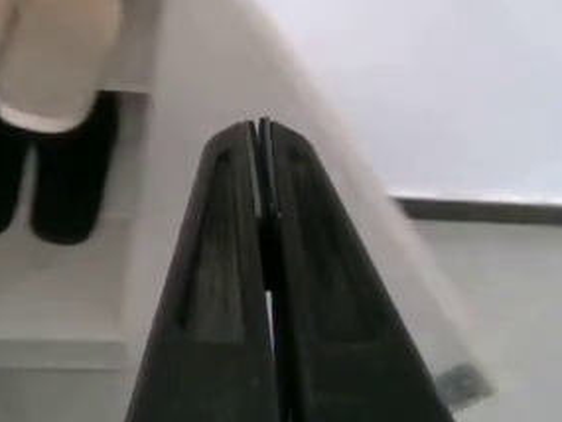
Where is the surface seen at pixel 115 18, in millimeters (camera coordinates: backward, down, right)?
(-557, -172, -149)

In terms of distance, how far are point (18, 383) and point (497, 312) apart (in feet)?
2.791

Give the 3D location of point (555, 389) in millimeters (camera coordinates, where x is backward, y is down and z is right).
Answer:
(-1198, 310, 473)

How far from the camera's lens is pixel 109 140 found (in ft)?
2.442

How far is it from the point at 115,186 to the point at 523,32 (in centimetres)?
57.2

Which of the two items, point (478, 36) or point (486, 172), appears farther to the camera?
point (486, 172)

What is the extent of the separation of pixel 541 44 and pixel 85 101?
65.5cm

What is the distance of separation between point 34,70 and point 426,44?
22.28 inches

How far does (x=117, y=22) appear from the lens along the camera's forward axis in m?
0.556

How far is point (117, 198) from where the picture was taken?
757 mm

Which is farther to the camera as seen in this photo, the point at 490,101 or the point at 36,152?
the point at 490,101

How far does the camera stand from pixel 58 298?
0.956 meters

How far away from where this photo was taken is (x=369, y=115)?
40.94 inches

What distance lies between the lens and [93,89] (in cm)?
53.0

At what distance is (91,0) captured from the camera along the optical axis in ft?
1.838

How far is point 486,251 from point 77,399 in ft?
2.598

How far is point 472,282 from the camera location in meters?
1.246

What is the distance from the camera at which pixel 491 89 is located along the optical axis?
3.266ft

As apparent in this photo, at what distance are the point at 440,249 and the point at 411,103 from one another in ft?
1.160

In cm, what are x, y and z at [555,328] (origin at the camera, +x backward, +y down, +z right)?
(-124.6, 21.2, 49.3)
